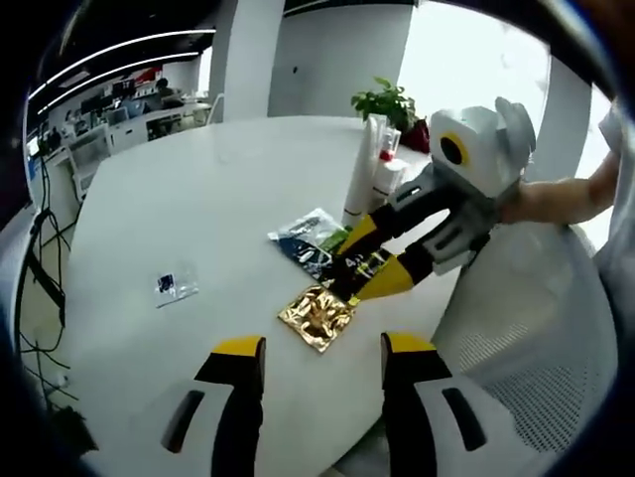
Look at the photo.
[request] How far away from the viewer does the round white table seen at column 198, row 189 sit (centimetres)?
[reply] I'd estimate 38.3 cm.
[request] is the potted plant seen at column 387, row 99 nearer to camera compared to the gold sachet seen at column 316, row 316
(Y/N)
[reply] N.
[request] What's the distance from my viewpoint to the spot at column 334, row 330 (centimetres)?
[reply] Its depth is about 21.0 cm.
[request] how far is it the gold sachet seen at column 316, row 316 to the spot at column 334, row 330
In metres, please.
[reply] Estimated: 0.026 m.
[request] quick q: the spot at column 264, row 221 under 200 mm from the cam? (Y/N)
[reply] N.
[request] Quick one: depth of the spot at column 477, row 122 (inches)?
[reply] 3.7 in or so.
